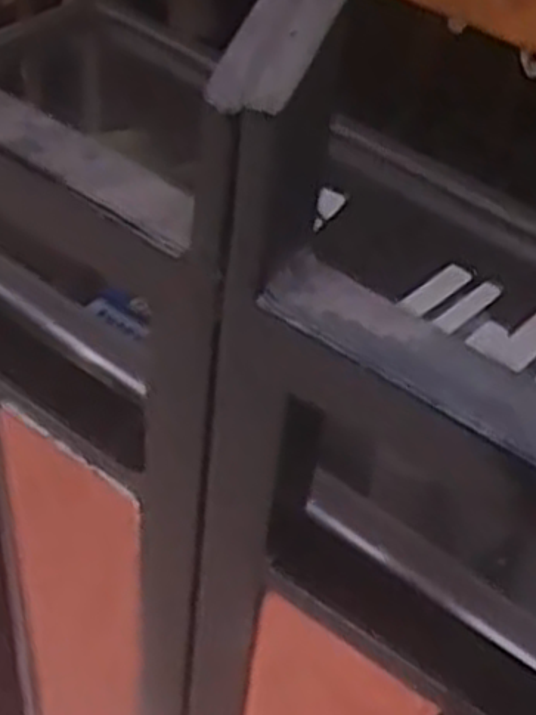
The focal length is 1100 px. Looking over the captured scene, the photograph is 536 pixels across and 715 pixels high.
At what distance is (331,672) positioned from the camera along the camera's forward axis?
1.591ft

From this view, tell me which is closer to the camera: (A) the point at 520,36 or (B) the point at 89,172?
(B) the point at 89,172

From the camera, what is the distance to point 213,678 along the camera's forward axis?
64.4 cm

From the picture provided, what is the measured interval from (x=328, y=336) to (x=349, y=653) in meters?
0.16

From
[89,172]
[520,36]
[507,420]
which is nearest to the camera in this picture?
[507,420]

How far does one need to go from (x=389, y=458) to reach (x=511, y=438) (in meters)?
0.51

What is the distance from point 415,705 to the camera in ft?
1.49

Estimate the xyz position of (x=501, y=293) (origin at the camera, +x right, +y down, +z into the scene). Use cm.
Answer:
(18.6, -5.0, 88.3)

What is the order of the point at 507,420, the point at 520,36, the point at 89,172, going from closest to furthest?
1. the point at 507,420
2. the point at 89,172
3. the point at 520,36

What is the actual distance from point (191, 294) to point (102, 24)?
879 mm

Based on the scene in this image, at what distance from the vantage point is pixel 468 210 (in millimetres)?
987

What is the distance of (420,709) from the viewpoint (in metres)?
0.45

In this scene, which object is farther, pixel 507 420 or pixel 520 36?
pixel 520 36

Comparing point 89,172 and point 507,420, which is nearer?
point 507,420

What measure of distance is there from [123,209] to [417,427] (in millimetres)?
453

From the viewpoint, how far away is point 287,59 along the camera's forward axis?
341mm

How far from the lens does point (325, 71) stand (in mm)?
355

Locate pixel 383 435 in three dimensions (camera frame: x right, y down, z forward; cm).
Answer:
(8.8, 6.0, 84.1)

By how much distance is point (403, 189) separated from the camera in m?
0.99

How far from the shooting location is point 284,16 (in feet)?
1.13

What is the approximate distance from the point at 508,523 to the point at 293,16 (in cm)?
65.1

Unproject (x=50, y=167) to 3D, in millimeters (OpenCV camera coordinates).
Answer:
(-87, -76, 446)

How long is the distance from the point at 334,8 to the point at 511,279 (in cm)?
58.4
